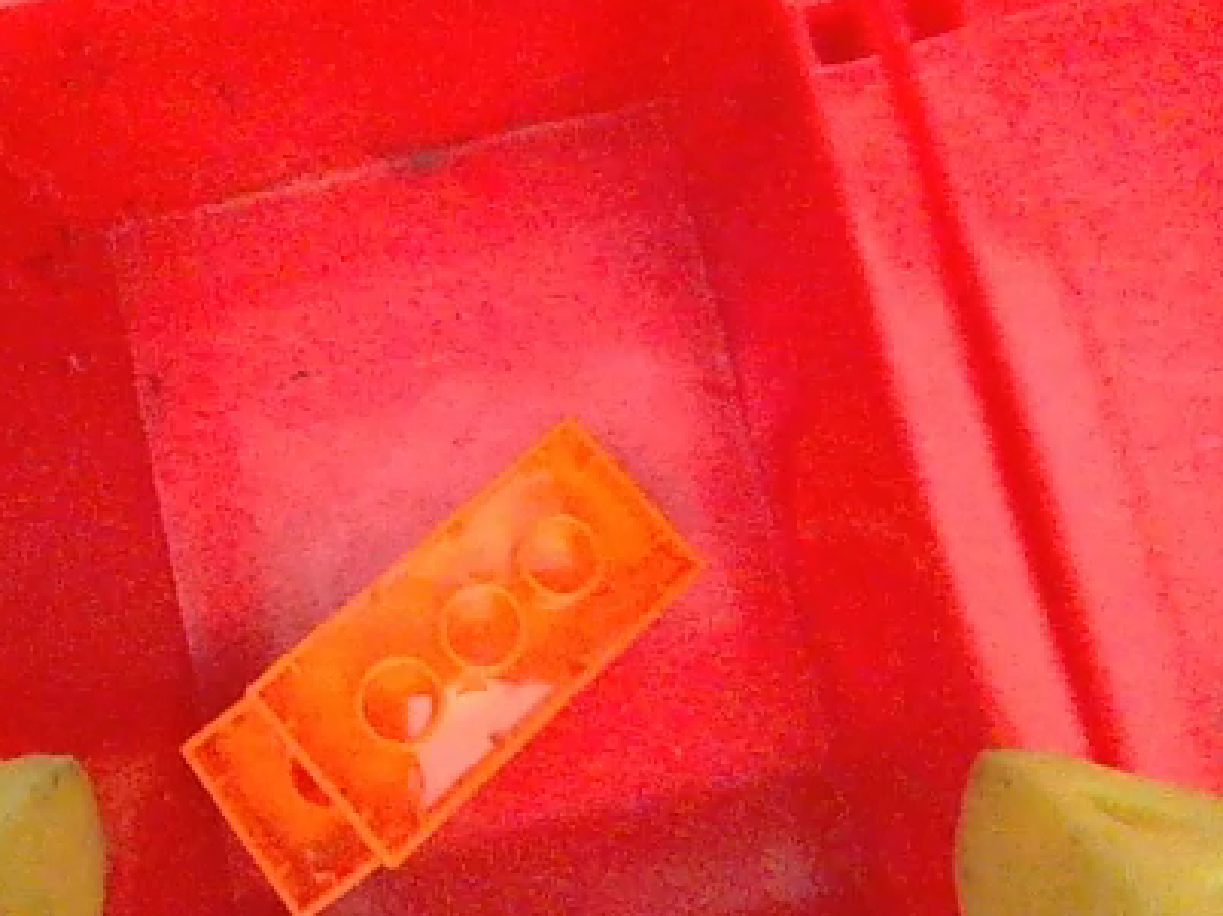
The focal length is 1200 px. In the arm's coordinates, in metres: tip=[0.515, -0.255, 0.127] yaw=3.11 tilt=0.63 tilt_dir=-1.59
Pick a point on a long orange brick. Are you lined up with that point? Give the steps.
Long orange brick: at (448, 664)
Spot straight below the gripper: (529, 717)
Offset right in the picture ~ -0.012 m
Offset up in the picture ~ 0.008 m
Picture right, in the arm's axes = (cos(yaw), sin(yaw)) = (cos(3.11), sin(3.11)) = (-1.000, 0.032)
Picture up, in the arm's axes = (-sin(yaw), cos(yaw)) = (-0.032, -1.000)
Move = offset right * picture right + offset up * picture up = -0.012 * (-1.000, 0.032) + 0.008 * (-0.032, -1.000) = (0.012, -0.008) m
New position = tip + move = (0.515, -0.255) + (0.012, -0.008) = (0.527, -0.263) m
Length of the move = sqrt(0.012**2 + (-0.008)**2) = 0.014 m
Lined up (within 0.02 m)? 0.014 < 0.02, so yes
